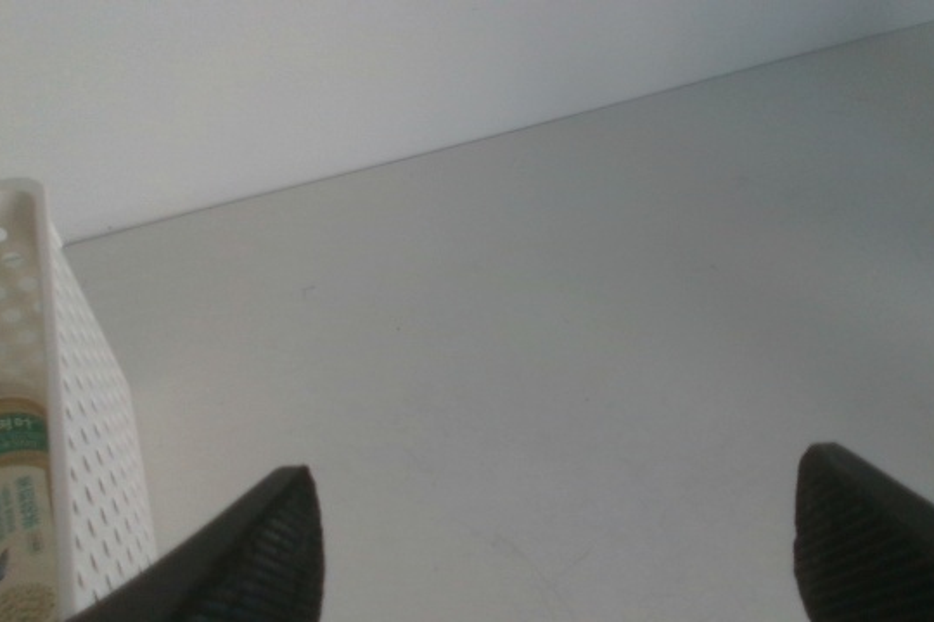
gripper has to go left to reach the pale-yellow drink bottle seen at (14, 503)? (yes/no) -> Yes.
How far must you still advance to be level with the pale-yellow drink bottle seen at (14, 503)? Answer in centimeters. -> Close to 19.6 centimeters.
